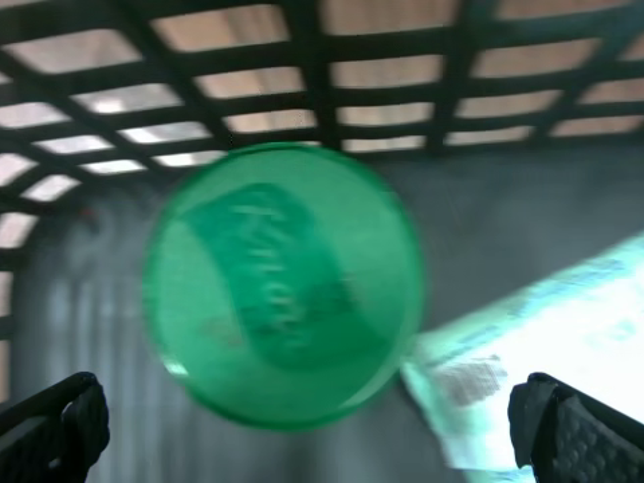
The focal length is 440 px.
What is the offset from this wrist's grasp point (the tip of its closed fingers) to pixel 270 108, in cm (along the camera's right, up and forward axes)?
(-1.3, 7.4, 3.5)

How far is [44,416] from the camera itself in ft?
0.244

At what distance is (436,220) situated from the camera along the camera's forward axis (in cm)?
17.6

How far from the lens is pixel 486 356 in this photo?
0.146 m

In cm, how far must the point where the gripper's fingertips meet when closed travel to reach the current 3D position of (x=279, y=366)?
0.9

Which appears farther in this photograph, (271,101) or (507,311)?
(507,311)

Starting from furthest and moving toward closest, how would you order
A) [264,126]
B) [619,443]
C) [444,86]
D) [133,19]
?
[264,126] → [444,86] → [133,19] → [619,443]

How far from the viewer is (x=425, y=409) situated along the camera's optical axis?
157 millimetres

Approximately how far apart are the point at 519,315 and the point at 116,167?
0.158m

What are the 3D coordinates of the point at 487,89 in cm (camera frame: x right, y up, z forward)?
(4.6, 4.2, 12.1)

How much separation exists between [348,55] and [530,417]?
0.092 meters

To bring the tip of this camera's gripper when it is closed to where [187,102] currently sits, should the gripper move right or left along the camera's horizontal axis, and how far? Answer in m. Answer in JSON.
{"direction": "left", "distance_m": 0.037}

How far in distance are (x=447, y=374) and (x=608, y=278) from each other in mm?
61

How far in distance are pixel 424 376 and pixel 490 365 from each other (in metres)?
0.023

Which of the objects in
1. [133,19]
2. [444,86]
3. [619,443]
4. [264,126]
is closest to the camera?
[619,443]

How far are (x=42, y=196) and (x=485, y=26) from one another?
6.74 inches

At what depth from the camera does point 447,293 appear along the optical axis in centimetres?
17.3

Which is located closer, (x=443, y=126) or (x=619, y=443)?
(x=619, y=443)

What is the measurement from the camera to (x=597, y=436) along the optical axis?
72 mm

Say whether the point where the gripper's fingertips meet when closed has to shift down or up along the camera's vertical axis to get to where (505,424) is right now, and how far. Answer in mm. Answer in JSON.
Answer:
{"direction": "down", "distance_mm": 26}

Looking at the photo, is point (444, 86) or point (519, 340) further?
point (519, 340)

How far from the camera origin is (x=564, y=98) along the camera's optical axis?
12.8 centimetres

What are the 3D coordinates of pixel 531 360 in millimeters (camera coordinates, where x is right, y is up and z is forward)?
(68, -39, 142)

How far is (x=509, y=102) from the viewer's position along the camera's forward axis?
128 millimetres

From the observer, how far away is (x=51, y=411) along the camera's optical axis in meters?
0.076

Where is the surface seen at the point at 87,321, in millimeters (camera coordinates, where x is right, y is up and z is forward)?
(-106, -36, 194)
